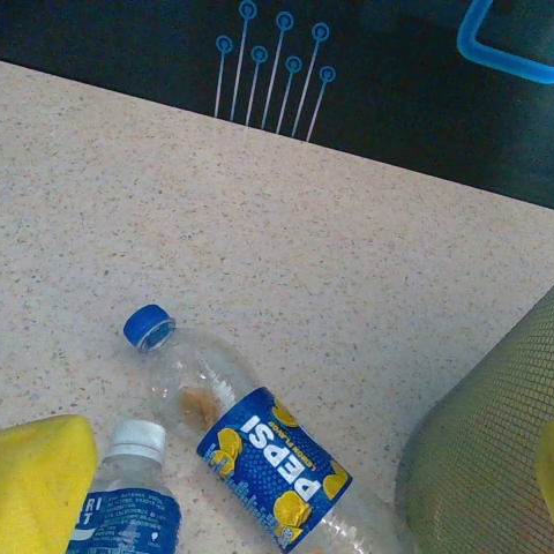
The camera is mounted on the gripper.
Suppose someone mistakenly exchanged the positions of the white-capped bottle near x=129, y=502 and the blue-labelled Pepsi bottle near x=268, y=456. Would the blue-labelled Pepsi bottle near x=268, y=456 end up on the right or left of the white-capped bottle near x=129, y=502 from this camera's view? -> Left.
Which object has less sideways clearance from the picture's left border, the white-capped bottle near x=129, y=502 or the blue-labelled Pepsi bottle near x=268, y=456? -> The white-capped bottle.
